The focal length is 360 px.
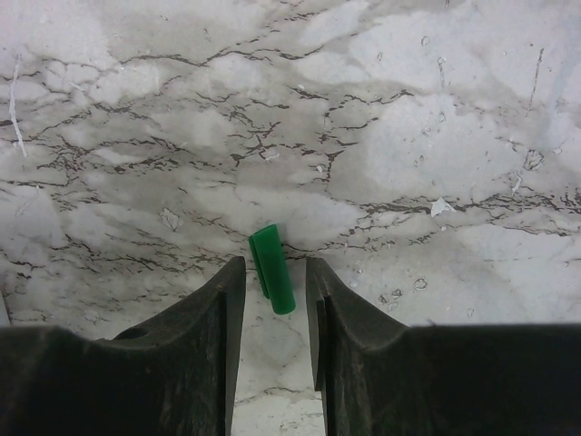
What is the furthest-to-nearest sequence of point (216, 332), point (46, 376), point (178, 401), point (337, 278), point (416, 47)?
point (416, 47), point (337, 278), point (216, 332), point (178, 401), point (46, 376)

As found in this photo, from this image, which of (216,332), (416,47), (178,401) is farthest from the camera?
(416,47)

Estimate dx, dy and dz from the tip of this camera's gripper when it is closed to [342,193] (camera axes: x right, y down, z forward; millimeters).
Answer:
(29, -30, 10)

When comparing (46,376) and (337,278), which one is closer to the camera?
(46,376)

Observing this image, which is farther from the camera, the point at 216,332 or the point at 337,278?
the point at 337,278

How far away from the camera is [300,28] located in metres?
0.14

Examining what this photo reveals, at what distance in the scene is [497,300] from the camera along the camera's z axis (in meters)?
0.17

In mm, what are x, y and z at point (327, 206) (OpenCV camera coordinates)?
(16, -6, 161)

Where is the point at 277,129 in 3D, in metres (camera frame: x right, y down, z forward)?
(-0.006, -0.039, 0.154)

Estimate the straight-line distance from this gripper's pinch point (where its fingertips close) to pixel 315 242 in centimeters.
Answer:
2.5

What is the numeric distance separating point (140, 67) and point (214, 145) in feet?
0.15

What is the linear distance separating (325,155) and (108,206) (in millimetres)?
103

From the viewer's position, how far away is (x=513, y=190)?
0.16 metres

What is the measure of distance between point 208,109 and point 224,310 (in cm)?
9.3

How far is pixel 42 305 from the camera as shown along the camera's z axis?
7.10 inches

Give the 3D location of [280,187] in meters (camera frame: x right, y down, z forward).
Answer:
(-0.005, -0.014, 0.160)

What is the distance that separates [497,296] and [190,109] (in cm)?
16.5

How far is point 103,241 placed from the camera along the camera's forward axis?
0.559ft

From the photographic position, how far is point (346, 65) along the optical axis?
147mm

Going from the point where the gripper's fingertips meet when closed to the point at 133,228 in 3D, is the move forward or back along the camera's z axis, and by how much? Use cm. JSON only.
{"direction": "forward", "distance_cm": 1.9}

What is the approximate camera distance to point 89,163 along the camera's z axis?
0.16 metres

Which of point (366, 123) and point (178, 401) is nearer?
point (178, 401)

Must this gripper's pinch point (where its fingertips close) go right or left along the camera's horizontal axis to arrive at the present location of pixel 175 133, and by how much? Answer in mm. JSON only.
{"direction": "left", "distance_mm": 44}

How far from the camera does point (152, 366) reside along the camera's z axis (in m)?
0.05

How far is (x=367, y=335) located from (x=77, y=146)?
0.15 m

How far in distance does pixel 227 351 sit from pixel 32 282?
135 millimetres

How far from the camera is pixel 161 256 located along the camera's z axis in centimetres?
17.1
